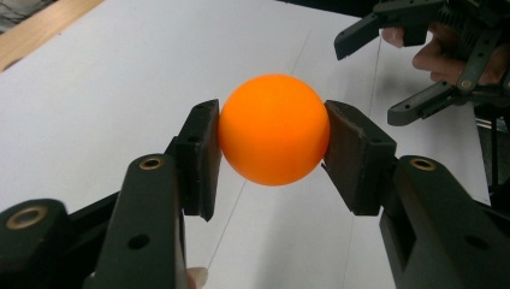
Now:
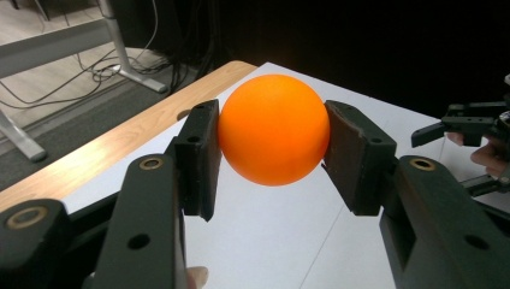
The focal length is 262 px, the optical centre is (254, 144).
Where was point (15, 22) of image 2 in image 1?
out of view
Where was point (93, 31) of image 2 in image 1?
out of view
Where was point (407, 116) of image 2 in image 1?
[330, 19]
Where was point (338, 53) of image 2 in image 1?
out of view
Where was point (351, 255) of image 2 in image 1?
[266, 237]
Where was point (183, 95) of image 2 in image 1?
[14, 37]
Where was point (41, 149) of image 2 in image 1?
out of view
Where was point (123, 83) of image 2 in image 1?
out of view
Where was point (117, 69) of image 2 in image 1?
out of view
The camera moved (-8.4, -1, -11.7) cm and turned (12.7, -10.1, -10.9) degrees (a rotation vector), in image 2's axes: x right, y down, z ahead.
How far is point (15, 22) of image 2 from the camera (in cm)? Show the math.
Same point in image 1: out of view, so can't triangulate
Depth by eye ~ 271.6 cm
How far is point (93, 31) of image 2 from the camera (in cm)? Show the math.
Same point in image 1: out of view, so can't triangulate
Depth by eye ~ 163.2 cm
